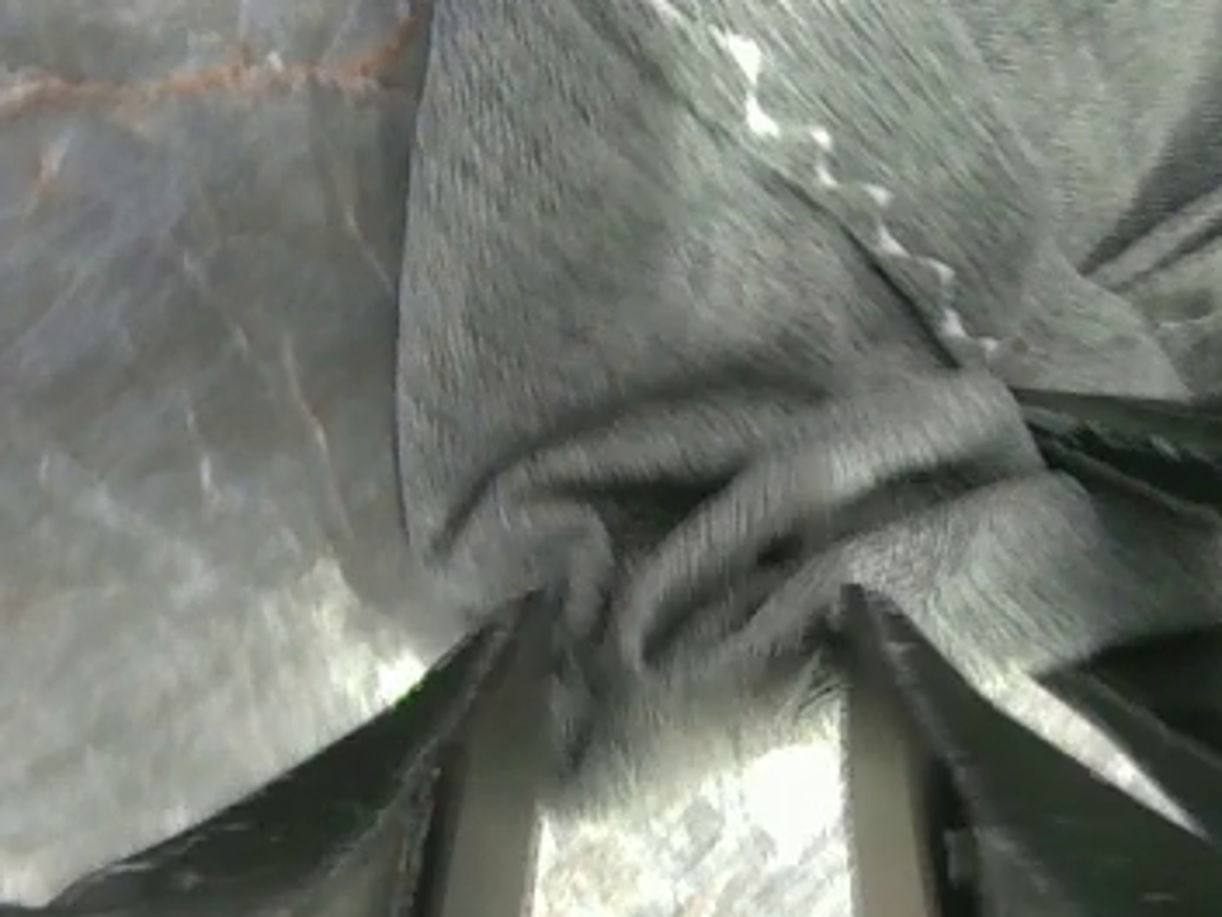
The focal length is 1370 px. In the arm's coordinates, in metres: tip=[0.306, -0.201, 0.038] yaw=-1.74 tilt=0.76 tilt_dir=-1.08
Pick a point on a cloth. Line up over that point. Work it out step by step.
Cloth: pixel (959, 12)
Where the gripper would land: (648, 593)
Gap right in the image: about 0.062 m
Gap up in the image: about 0.057 m
Image right, in the arm's axes = (cos(yaw), sin(yaw)) = (cos(-1.74), sin(-1.74)) = (-0.168, -0.986)
Image up, in the arm's axes = (-sin(yaw), cos(yaw)) = (0.986, -0.168)
Move = gap right * image right + gap up * image up = 0.062 * (-0.168, -0.986) + 0.057 * (0.986, -0.168) = (0.046, -0.071) m
Target = tip + move = (0.306, -0.201) + (0.046, -0.071) = (0.352, -0.272) m
Length of the move = sqrt(0.046^2 + (-0.071)^2) = 0.085 m
Already lined up (within 0.02 m)? 0.085 >= 0.02, so no
